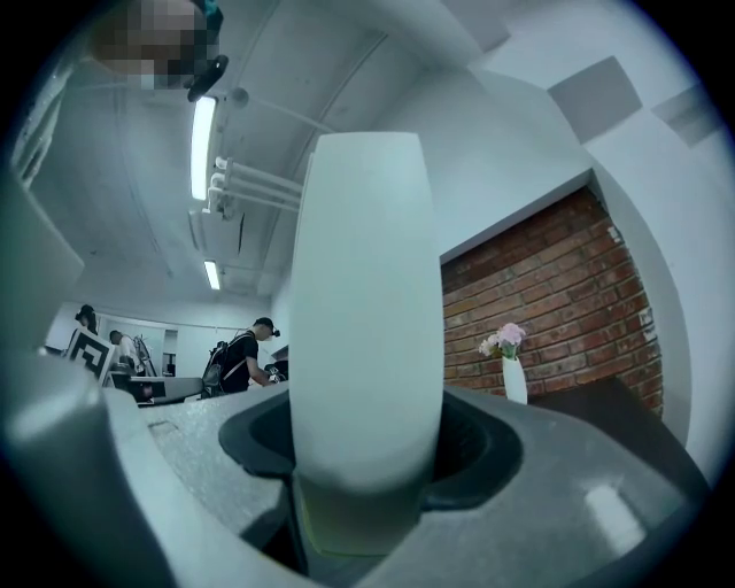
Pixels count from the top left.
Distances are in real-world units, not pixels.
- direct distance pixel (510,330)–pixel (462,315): 27.2 cm
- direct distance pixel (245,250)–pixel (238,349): 246.1 cm
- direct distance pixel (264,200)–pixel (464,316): 217.7 cm
